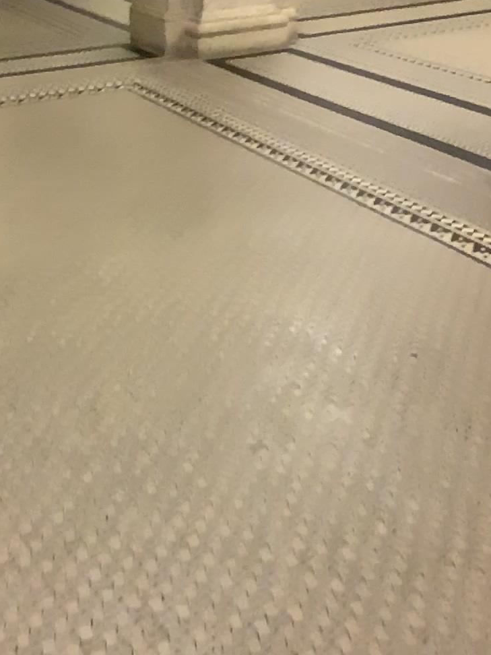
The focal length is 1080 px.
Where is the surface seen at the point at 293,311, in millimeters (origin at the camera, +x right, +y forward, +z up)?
(157, 3505, 52)

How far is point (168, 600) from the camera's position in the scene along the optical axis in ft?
7.29

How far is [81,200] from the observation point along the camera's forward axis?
14.9ft

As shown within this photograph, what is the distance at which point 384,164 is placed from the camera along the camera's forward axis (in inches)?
193

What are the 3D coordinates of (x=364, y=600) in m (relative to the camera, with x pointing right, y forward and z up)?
(0.24, 2.22, -0.56)

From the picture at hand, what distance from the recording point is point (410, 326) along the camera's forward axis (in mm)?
3410

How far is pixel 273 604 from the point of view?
7.25ft

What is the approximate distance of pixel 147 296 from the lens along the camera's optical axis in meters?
3.63

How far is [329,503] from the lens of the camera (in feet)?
8.32

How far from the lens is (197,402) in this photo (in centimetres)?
296

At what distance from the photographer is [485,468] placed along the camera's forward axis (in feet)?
8.76
